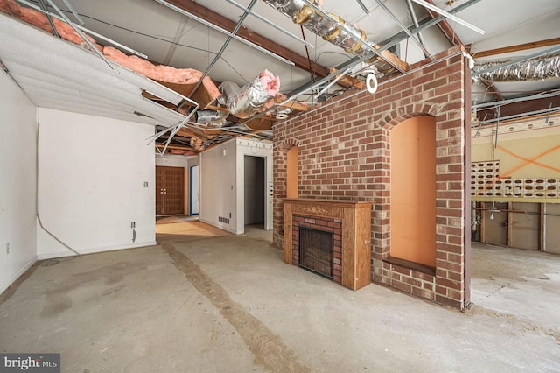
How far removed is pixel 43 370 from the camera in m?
1.50

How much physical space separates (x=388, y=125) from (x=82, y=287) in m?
4.10

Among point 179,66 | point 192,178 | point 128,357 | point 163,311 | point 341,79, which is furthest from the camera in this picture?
point 192,178

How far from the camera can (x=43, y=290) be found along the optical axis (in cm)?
262

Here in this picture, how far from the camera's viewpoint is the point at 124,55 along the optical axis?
2.40 meters

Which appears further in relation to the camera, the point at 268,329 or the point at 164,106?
the point at 164,106

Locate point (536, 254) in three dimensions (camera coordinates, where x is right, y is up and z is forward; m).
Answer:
(4.50, -1.19, 4.02)

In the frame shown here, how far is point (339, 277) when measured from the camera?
8.89 ft

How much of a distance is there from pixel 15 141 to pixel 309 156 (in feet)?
13.0

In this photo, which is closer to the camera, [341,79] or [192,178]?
[341,79]

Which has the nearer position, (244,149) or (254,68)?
(254,68)

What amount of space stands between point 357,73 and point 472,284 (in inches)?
112

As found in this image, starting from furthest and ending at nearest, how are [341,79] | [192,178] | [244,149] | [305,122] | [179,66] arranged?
[192,178] → [244,149] → [305,122] → [179,66] → [341,79]

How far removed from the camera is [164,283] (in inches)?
111

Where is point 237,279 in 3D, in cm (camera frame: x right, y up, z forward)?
(-53, -117, 288)

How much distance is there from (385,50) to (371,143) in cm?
100

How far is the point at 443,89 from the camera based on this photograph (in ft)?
7.36

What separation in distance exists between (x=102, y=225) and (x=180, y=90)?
3165mm

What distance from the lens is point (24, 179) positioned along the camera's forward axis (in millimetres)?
3240

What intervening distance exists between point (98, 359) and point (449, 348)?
246 cm

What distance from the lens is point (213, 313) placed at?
6.95 feet

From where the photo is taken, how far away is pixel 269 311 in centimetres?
215

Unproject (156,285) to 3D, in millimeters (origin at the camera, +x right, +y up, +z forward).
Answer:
(-1480, -1187, 2738)
